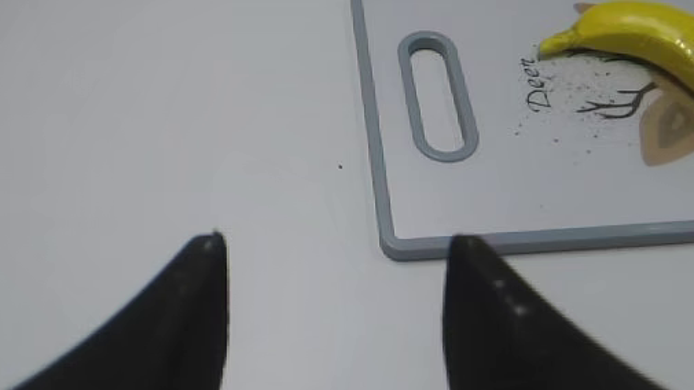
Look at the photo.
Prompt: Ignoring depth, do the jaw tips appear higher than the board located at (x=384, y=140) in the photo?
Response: no

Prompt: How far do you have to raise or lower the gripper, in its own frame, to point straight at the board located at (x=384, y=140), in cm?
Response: down: 9.5

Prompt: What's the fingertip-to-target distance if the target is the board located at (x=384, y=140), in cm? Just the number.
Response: 30.4

